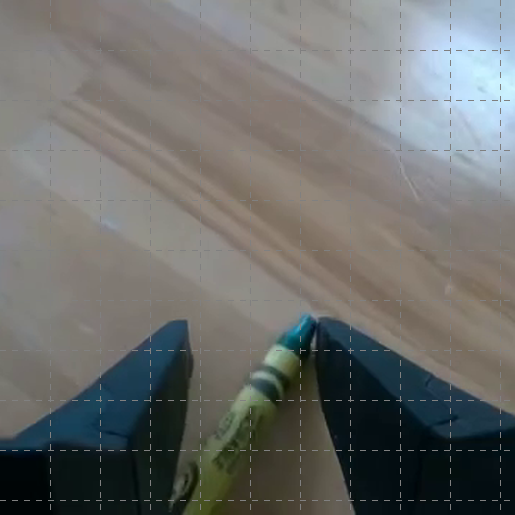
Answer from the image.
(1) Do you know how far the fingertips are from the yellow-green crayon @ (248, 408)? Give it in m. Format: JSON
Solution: {"answer_m": 0.018}
